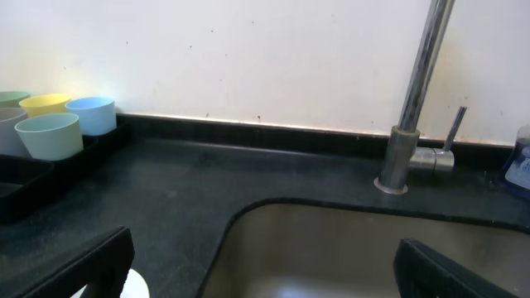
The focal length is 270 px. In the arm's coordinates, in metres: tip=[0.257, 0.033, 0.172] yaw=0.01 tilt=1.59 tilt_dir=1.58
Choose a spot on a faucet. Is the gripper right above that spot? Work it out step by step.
Faucet: at (406, 157)
Spot straight below the gripper: below the picture
Gap right in the picture ≈ 0.189 m
Gap up in the picture ≈ 0.259 m
Picture right, in the arm's axes = (cos(yaw), sin(yaw)) = (cos(0.01), sin(0.01)) = (1.000, 0.010)
Picture up, in the arm's axes = (-sin(yaw), cos(yaw)) = (-0.010, 1.000)
Move = gap right * picture right + gap up * picture up = 0.189 * (1.000, 0.010) + 0.259 * (-0.010, 1.000) = (0.186, 0.261) m
New position = tip + move = (0.257, 0.033) + (0.186, 0.261) = (0.443, 0.294) m
Length of the move = sqrt(0.186^2 + 0.261^2) = 0.320 m
Lined up (within 0.02 m)? 0.320 >= 0.02, so no
